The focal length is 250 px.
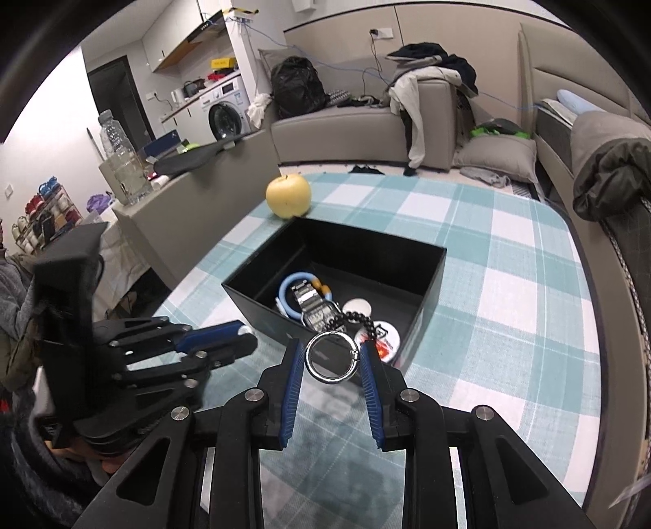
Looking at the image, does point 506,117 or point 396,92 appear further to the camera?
point 506,117

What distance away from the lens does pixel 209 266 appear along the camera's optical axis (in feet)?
1.23

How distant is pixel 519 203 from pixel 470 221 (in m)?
0.14

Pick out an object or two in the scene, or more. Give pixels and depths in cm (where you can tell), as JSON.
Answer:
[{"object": "metal watch", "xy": [315, 305], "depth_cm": 24.8}, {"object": "open black box", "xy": [431, 269]}, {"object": "blue bangle", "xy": [287, 295]}, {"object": "black bead chain", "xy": [358, 318]}, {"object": "silver ring", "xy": [332, 358]}, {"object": "tablecloth", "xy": [509, 285], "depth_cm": 23.8}]

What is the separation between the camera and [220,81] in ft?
4.80

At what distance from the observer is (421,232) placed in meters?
0.33

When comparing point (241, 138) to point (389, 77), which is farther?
point (389, 77)

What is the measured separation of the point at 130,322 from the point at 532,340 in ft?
1.24

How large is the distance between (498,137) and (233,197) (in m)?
1.40

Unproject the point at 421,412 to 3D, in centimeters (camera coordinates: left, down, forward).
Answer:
(-2.7, 4.0, 6.6)

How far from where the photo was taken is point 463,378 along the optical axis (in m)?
0.19

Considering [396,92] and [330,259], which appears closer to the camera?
[330,259]

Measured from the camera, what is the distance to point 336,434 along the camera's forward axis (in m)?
0.18

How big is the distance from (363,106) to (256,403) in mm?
1608

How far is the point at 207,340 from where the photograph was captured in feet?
0.54

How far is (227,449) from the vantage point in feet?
0.17

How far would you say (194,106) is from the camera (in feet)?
5.73

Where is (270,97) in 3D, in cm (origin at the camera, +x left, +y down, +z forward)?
(42.6, -125.3, 132.3)
